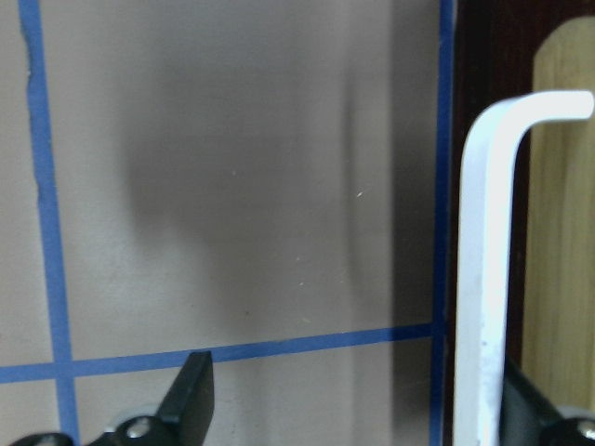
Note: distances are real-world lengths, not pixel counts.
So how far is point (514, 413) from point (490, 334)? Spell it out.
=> one inch
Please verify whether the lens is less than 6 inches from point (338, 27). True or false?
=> false
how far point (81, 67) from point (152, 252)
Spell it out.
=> four inches
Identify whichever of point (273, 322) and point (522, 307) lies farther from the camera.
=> point (273, 322)
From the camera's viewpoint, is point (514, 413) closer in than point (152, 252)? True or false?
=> true
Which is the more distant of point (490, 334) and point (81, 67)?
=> point (81, 67)
